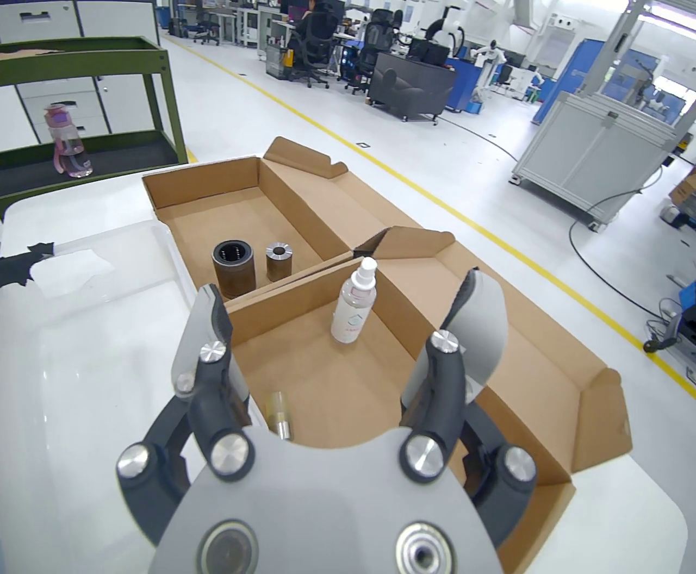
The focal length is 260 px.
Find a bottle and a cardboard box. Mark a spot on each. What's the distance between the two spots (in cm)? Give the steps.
Bottle: at (359, 292), depth ~ 28.0 cm
Cardboard box: at (554, 399), depth ~ 31.2 cm
Offset across the image ~ 29.1 cm
Depth offset = 31.2 - 28.0 = 3.2 cm
Distance = sqrt(offset across the image**2 + depth offset**2) = sqrt(29.1**2 + 3.2**2) = 29.3 cm
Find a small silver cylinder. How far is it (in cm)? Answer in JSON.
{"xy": [279, 254], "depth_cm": 39.6}
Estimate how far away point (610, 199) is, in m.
1.968
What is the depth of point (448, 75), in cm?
322.7
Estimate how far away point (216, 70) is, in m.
3.498
